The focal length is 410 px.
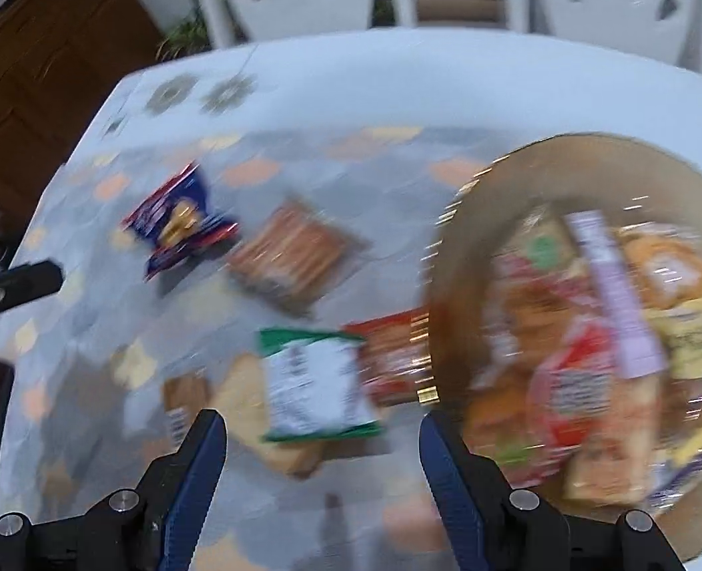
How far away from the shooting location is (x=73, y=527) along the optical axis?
5.9cm

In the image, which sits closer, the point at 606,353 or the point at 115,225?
the point at 606,353

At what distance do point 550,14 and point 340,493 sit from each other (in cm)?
64.8

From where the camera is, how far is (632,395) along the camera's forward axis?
166mm

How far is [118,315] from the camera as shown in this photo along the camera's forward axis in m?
0.332

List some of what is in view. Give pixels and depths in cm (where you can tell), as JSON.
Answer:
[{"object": "blue chip bag", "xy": [181, 226], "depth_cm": 31.5}, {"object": "green-and-white packet", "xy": [317, 386], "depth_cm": 21.8}, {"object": "orange clear-wrapped packet", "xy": [294, 256]}, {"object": "red packet", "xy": [391, 366], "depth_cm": 23.5}]

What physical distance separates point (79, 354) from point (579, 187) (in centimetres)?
44.5

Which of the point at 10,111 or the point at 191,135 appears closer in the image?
the point at 191,135

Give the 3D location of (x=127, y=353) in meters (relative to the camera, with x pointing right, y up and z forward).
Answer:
(-0.192, -0.057, 0.313)

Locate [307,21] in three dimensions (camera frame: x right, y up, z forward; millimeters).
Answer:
(-62, 448, 591)

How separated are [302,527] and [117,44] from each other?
5.791 ft

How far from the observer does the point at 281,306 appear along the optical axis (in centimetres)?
29.3

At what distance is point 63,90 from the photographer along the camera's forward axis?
1.063 metres

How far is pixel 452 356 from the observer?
21.8cm

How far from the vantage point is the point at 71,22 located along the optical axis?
1.001 meters

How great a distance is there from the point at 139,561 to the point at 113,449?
28.4 cm

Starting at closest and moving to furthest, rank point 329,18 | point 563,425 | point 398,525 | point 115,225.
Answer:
point 563,425 → point 398,525 → point 115,225 → point 329,18

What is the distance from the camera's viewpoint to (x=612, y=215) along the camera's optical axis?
26.0cm
